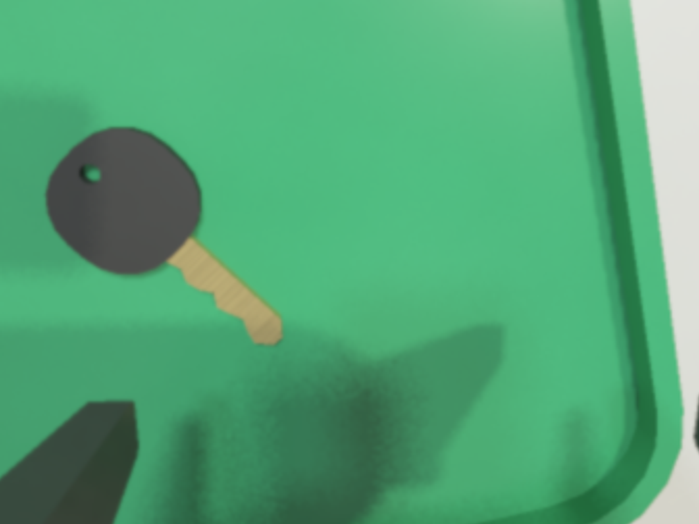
**How far does the camera sit from the key seen at (146, 219)? (Unit: m) Round it.**
0.14 m

**The spot at (256, 522) and the tray seen at (229, 7): which of them is farther from the lens?**
the spot at (256, 522)

**Find the distance between the spot at (244, 441) and the camera. (Unit: m) Round it.**
0.16 m

**The spot at (510, 77) is how far from the camera? (Unit: m) Round it.**
0.14 m

